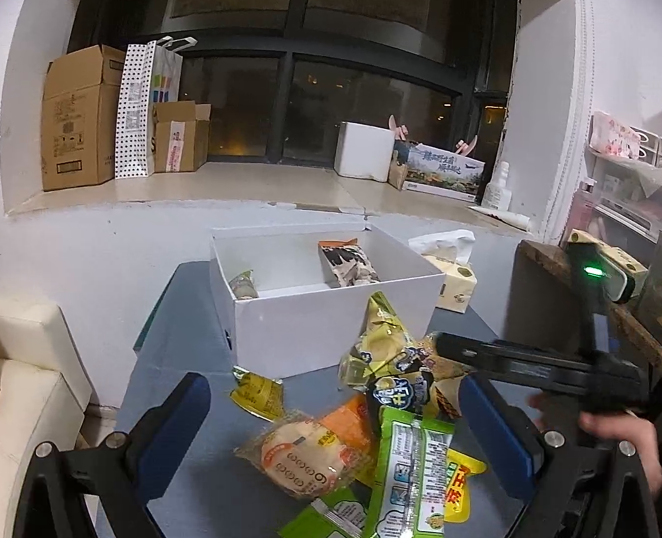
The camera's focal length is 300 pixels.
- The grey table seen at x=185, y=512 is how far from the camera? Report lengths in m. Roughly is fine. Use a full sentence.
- Looking through the camera, the grey table seen at x=185, y=512 is about 0.17 m away.
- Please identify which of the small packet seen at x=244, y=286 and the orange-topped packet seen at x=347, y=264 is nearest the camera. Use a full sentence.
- Of the two, the small packet seen at x=244, y=286 and the orange-topped packet seen at x=347, y=264, the one nearest the camera is the small packet.
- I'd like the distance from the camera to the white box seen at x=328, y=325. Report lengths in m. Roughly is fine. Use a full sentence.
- Relative to the camera, the white box seen at x=328, y=325 sits at a depth of 0.33 m.
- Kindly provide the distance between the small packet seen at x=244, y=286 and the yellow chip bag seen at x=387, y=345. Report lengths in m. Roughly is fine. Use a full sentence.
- The small packet seen at x=244, y=286 and the yellow chip bag seen at x=387, y=345 are 0.21 m apart.
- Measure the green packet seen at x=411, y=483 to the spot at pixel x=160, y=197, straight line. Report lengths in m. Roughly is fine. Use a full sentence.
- The estimated distance from the spot at pixel x=160, y=197 to the green packet seen at x=411, y=483 is 0.63 m.
